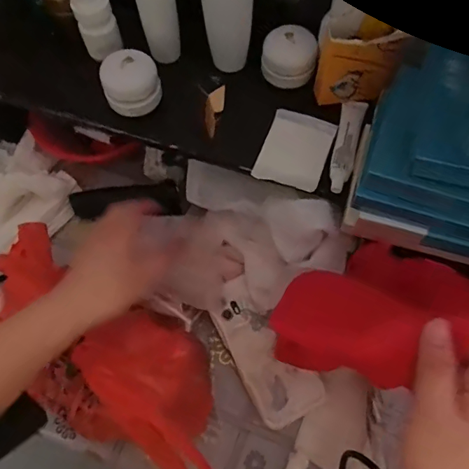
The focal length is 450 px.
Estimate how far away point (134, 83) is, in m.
0.460
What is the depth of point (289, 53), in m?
0.478
